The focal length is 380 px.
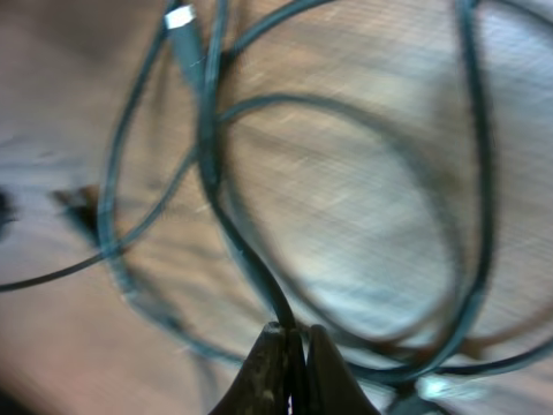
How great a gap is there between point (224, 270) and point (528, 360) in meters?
0.132

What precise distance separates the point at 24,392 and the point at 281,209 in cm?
27.2

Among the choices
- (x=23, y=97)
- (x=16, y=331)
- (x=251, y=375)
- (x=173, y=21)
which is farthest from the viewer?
(x=16, y=331)

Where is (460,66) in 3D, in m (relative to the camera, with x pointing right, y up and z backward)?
(0.062, 0.048, -0.121)

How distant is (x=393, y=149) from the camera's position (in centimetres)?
13.6

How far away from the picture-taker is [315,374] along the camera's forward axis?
6.8cm

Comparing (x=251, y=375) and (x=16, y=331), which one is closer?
(x=251, y=375)

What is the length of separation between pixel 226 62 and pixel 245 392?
0.445 feet

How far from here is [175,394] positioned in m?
0.220

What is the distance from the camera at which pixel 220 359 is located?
19.8 centimetres

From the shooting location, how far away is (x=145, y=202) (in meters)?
0.199

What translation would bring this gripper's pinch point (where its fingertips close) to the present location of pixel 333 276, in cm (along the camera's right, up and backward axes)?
(1.8, 0.5, -6.4)

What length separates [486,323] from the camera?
0.134m

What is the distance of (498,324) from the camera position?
0.433ft

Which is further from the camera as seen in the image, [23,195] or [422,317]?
[23,195]

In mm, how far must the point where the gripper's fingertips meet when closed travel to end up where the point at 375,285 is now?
65

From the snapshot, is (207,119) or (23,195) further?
(23,195)

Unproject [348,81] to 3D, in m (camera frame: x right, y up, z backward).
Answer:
(0.027, 0.048, -0.139)

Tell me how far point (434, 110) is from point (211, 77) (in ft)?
0.312

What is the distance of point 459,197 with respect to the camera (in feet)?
0.424

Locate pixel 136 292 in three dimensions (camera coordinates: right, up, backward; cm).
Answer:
(-7.8, -4.8, -21.7)

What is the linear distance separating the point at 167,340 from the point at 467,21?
0.678 ft

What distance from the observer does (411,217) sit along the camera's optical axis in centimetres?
13.8

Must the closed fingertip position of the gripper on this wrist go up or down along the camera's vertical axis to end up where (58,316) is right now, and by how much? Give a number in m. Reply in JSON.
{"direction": "down", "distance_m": 0.037}

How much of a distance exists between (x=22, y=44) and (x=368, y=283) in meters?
0.225

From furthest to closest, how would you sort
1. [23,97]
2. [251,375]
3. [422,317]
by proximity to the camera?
[23,97] → [422,317] → [251,375]

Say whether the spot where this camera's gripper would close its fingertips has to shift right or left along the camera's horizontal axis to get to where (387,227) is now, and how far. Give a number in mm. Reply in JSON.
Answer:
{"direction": "right", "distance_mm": 37}
